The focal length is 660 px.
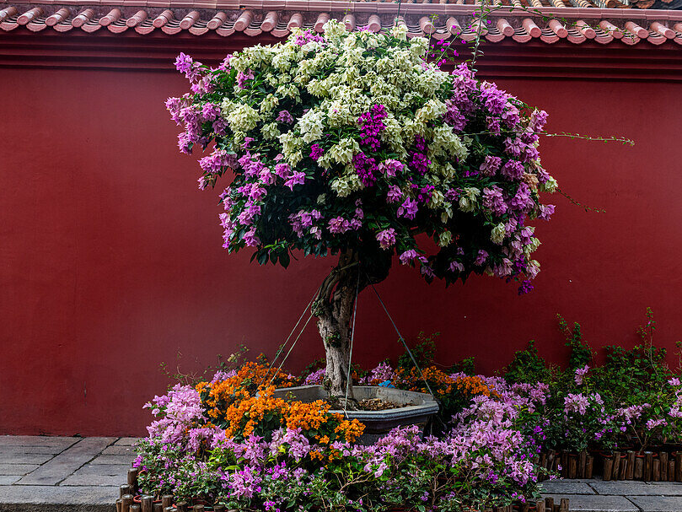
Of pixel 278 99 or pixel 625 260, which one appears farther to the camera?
pixel 625 260

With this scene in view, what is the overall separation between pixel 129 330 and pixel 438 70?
11.1 feet

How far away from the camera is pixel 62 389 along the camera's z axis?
18.4 ft

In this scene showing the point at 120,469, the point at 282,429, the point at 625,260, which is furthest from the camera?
the point at 625,260

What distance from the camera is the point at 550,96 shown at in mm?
5626

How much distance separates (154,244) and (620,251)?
395 cm

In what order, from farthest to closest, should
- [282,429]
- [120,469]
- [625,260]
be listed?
1. [625,260]
2. [120,469]
3. [282,429]

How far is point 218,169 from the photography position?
410 centimetres

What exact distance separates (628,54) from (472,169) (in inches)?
91.8

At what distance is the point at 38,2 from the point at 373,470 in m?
4.87

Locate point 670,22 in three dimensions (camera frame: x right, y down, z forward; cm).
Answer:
(289, -205, 578)

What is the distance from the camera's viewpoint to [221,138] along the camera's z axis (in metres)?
4.14

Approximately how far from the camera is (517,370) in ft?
17.8

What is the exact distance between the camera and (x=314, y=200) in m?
3.86

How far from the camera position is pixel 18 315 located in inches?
223

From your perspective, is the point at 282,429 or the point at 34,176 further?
the point at 34,176

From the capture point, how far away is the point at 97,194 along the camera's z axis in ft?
18.6

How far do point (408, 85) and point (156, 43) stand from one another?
2.69 meters

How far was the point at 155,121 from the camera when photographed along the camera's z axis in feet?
18.7

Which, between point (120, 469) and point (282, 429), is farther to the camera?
point (120, 469)

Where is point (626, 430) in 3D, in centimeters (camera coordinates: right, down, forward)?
(206, 126, 469)

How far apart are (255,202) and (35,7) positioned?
3355 mm

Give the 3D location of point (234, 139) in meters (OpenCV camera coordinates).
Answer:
(-0.61, -0.67, 3.88)
